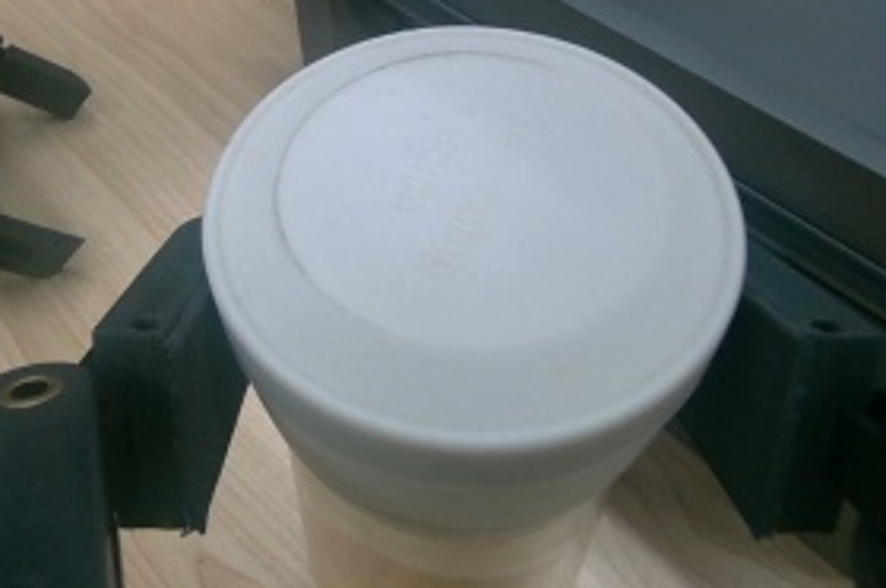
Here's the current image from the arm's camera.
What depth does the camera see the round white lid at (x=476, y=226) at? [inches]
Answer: 2.8
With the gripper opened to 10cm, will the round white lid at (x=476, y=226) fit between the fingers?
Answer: Yes
